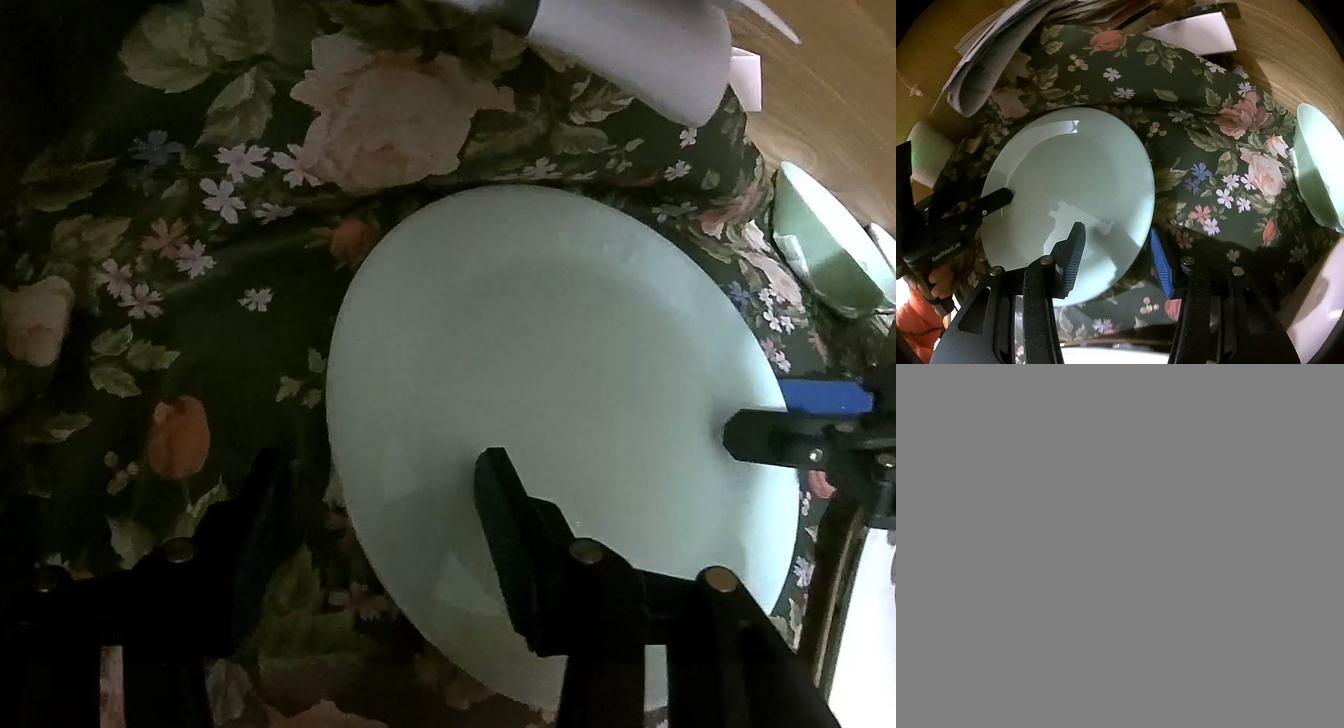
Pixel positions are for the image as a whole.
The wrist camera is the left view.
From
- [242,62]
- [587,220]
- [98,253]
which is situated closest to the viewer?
[242,62]

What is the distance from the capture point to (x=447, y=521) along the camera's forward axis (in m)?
0.112

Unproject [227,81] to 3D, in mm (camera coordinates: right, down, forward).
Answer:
(-53, -72, 94)

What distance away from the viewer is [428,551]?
0.105 metres

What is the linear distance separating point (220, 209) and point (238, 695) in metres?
0.137

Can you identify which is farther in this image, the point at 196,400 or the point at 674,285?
the point at 674,285

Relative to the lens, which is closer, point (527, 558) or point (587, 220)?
point (527, 558)

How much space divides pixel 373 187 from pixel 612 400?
0.346ft

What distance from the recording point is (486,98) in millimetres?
118

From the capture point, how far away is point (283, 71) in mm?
97

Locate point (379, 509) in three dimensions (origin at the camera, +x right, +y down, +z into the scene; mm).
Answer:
(-15, 33, 105)

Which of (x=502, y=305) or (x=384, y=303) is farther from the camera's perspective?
(x=502, y=305)

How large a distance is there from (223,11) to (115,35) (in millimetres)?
30

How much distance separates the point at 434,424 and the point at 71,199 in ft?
0.421

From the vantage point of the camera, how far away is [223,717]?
0.262ft

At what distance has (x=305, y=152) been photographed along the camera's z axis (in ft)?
0.387

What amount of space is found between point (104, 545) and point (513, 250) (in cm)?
15.8

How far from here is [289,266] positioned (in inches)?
5.69

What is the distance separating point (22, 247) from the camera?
0.093 metres

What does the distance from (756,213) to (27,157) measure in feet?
1.324

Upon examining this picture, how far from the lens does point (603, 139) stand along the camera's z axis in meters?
0.143

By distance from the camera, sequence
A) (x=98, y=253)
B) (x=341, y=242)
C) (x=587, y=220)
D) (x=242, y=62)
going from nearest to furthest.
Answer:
(x=242, y=62), (x=98, y=253), (x=341, y=242), (x=587, y=220)

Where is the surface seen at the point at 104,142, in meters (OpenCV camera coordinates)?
(-0.091, -0.060, 0.092)
